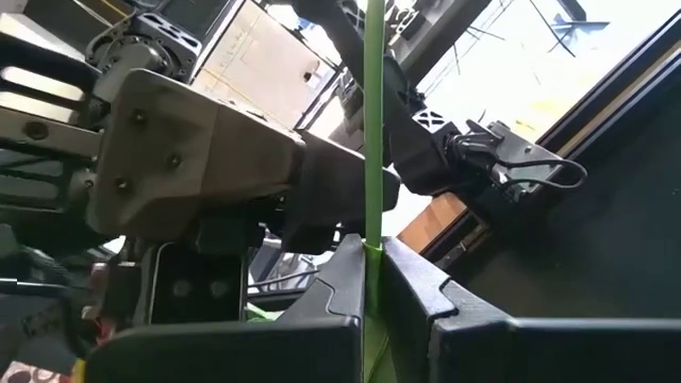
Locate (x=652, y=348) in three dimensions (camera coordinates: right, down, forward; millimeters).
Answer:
(32, 17, 36)

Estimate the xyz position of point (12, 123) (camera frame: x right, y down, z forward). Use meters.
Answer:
(-0.109, -0.022, 0.112)

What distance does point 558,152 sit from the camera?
1.301ft

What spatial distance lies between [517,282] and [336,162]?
12.17 inches

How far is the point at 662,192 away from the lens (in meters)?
0.297

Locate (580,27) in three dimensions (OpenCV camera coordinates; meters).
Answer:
(1.326, -0.931, 1.950)

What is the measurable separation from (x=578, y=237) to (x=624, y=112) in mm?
144

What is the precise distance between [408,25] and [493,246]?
1.865ft

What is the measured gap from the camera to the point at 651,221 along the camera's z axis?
0.290 metres

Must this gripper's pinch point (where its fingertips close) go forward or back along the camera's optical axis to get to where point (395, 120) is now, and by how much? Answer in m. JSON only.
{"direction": "forward", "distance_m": 0.268}

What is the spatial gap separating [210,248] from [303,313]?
0.262 ft

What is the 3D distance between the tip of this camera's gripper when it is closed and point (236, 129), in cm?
6.0

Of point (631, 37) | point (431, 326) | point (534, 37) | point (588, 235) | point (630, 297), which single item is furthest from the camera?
point (534, 37)

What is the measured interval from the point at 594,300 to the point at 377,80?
1.008 ft

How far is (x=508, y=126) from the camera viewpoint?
0.524 metres

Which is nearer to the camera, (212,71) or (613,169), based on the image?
(613,169)

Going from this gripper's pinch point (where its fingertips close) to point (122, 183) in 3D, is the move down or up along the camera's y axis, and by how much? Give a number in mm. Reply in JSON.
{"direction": "up", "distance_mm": 21}

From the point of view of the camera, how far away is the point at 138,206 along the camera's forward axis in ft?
0.369

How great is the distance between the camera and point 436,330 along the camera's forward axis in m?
0.058

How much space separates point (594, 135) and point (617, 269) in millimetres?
154

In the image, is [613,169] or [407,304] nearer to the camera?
[407,304]

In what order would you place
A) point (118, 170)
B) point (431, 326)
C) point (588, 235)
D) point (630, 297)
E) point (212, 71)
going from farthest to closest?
1. point (212, 71)
2. point (588, 235)
3. point (630, 297)
4. point (118, 170)
5. point (431, 326)

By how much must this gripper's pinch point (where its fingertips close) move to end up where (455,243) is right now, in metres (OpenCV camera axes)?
(0.131, 0.050, 0.341)

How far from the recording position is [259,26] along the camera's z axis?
8.492ft

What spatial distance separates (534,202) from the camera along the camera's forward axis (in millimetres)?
387

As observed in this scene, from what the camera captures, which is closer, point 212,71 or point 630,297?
point 630,297

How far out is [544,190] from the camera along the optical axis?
38.2cm
